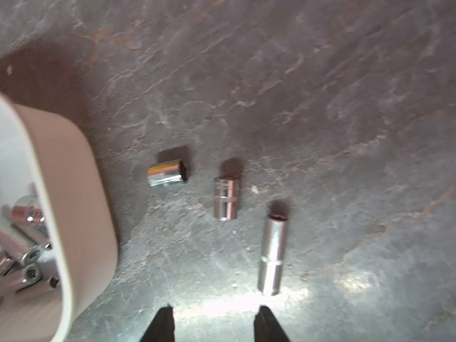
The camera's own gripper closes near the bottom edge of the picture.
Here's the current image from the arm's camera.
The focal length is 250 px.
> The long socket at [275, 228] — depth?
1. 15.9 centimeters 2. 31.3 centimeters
1
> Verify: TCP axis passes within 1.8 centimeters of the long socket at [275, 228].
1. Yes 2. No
2
